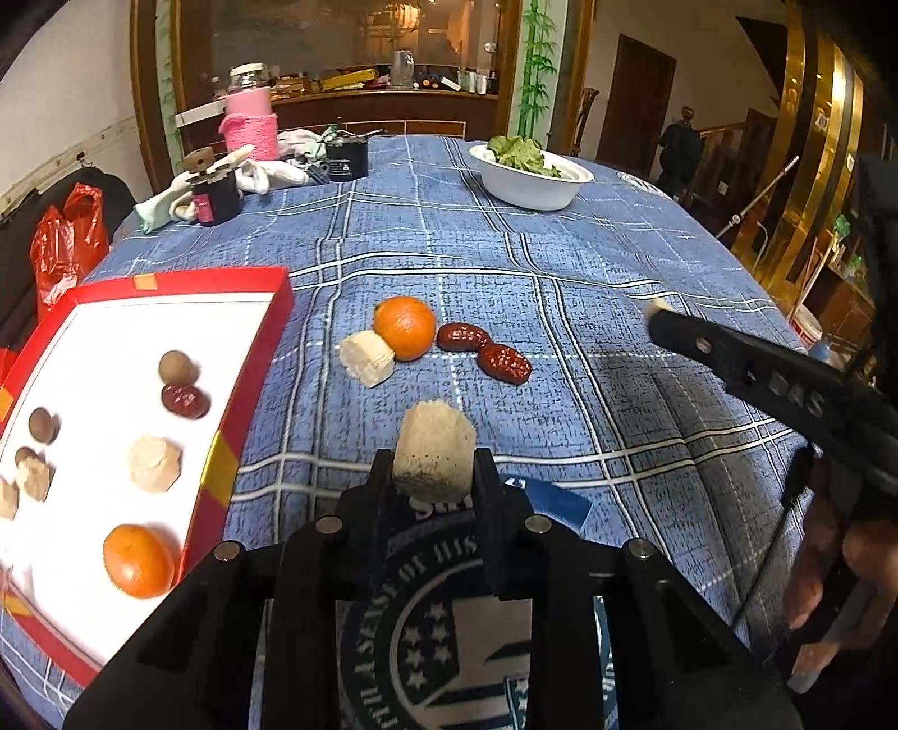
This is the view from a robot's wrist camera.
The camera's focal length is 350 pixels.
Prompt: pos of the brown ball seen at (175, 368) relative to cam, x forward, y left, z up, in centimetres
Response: [15.1, 13.9, 0.0]

